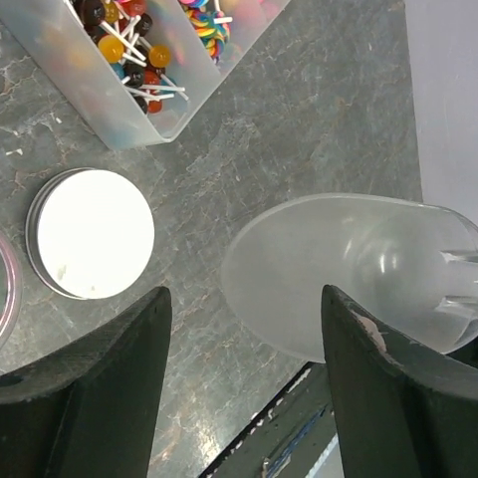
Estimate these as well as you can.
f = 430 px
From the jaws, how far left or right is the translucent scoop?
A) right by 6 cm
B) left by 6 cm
A
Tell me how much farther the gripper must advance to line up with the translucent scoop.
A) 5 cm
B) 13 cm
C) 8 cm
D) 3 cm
D
